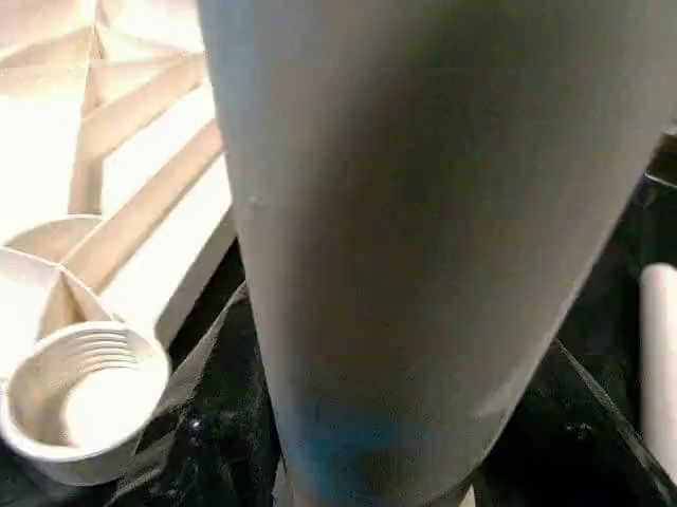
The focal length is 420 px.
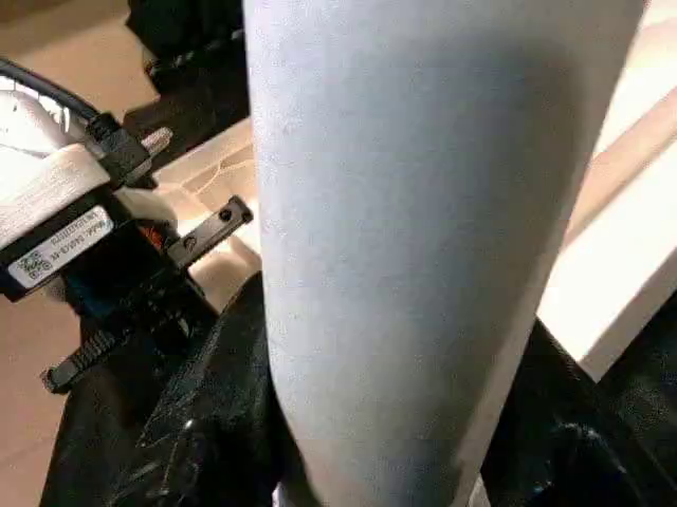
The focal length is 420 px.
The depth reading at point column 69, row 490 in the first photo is 0.15 m.
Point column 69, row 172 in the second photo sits 0.13 m from the camera.
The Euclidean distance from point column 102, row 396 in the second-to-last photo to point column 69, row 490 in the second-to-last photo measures 0.03 m.
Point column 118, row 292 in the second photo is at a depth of 0.19 m.
